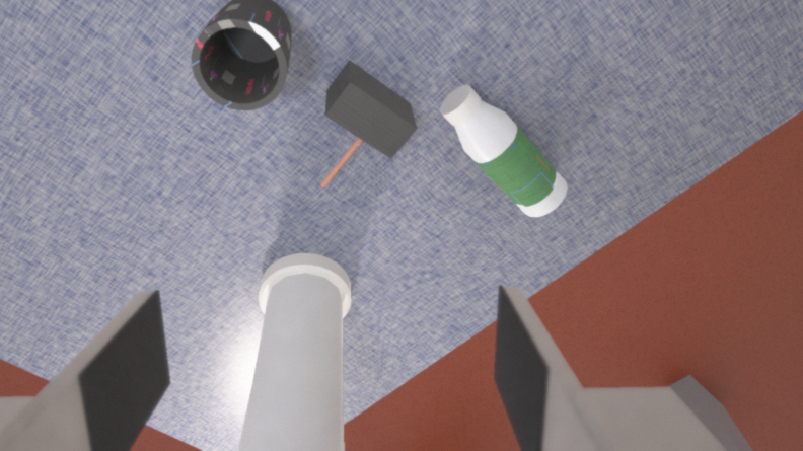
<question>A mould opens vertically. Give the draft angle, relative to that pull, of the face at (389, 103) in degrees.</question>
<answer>1</answer>
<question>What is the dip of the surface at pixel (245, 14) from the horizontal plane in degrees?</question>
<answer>90</answer>
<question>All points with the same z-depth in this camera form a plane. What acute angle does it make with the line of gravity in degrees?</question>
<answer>54</answer>
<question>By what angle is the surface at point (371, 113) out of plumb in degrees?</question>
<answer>90</answer>
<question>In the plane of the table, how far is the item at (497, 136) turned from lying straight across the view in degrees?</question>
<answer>48</answer>
